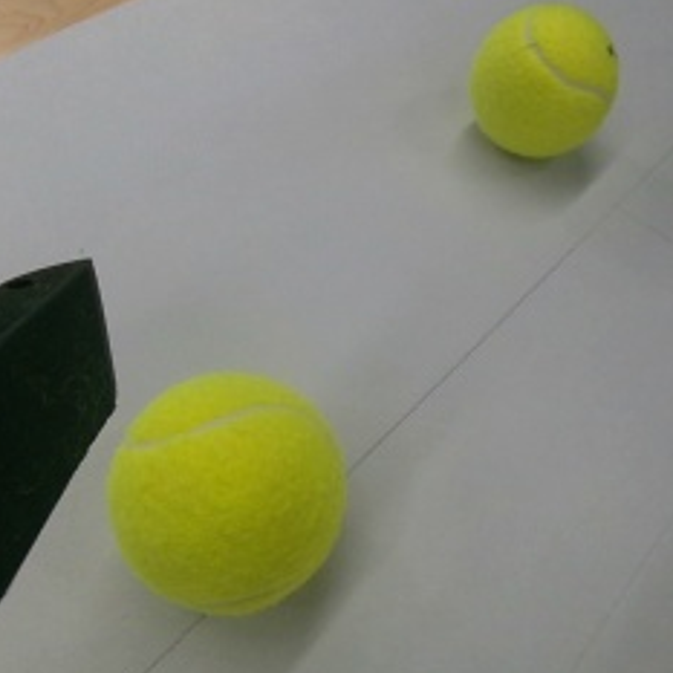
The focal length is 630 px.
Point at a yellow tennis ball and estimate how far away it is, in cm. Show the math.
Pixel: (226, 475)
Endpoints: (226, 374), (226, 613)
Apparent span = 613 - 374 = 239 px
True span ≈ 6.3 cm
Depth = focal length · true span / apparent span = 630 · 6.3 / 239 = 16.6 cm
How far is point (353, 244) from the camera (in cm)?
27.8
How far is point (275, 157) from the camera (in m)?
0.306
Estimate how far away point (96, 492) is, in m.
0.211
